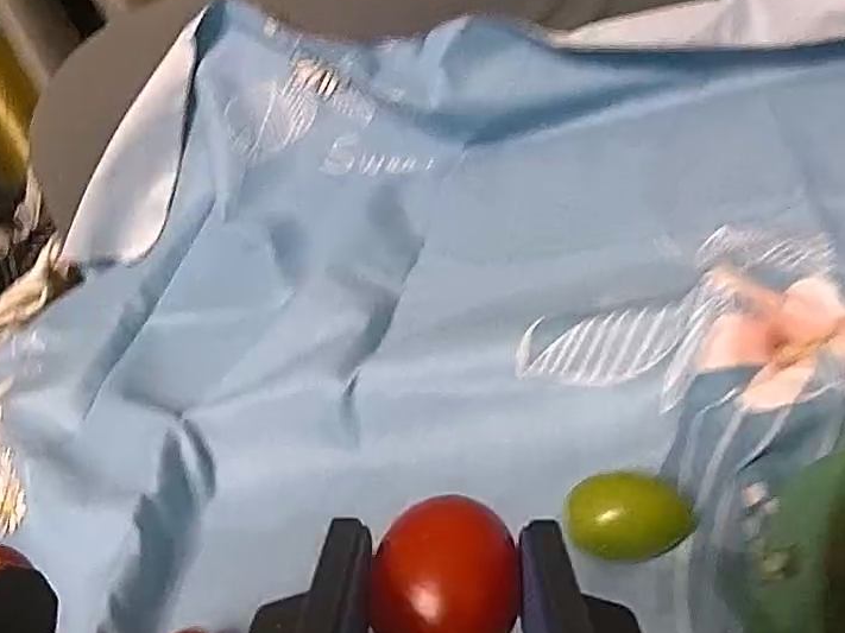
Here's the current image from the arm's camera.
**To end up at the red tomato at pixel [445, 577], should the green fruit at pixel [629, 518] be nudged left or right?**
left

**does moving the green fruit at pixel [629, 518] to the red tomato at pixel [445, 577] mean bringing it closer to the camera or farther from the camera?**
closer

